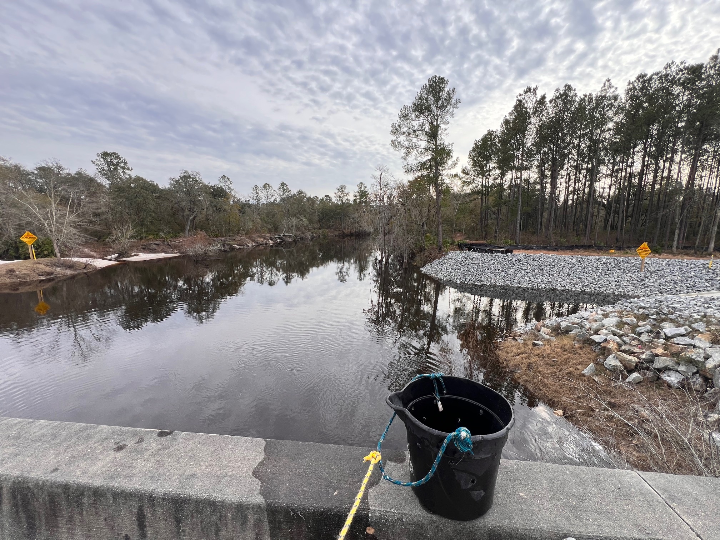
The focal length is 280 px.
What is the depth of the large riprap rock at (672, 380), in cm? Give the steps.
Edges: (660, 373), (680, 387)
Physical span: about 35.3 cm
Span in the image = sqrt((680 - 660)^2 + (387 - 373)^2) = 24 px
Depth = focal length * physical span / span in the image = 280 * 35.3 / 24 = 411.8 cm
